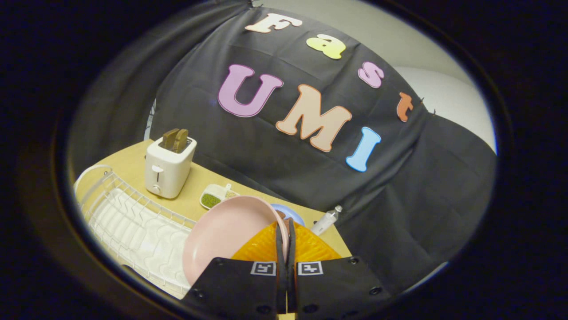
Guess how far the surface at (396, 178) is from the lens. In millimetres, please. It's roughly 902 mm from the lens.
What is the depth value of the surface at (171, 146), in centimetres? Looks like 35.8 cm.
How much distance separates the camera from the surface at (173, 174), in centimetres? Somewhere near 32.9 cm.
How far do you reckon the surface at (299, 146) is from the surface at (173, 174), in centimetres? Somewhere around 63.1 cm.
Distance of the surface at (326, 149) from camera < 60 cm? No.
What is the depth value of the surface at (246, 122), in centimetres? 71.6 cm, roughly.
